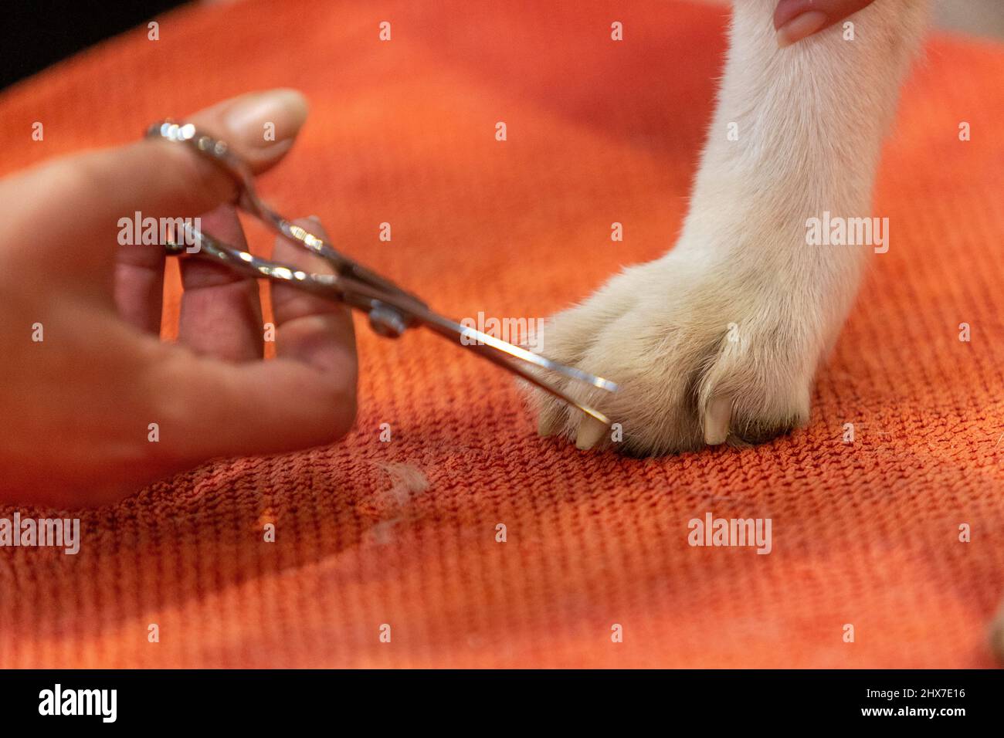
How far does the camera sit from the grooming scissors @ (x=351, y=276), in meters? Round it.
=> 0.49 m
